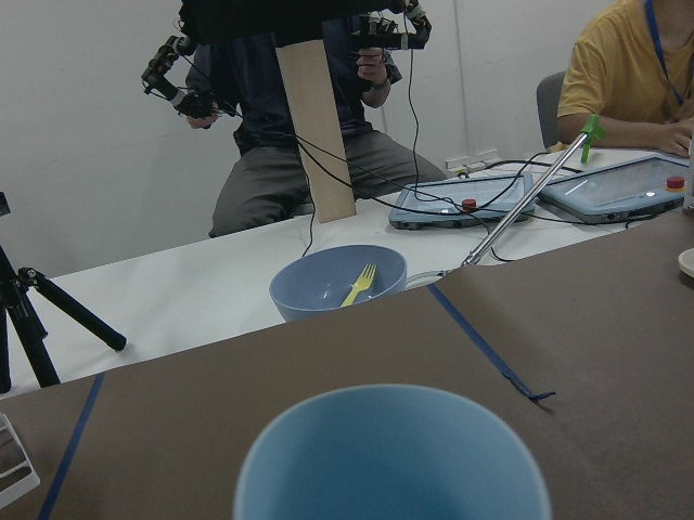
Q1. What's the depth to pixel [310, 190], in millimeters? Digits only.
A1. 1170

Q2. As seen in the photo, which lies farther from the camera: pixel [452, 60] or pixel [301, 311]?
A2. pixel [452, 60]

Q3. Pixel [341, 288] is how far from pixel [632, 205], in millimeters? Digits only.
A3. 550

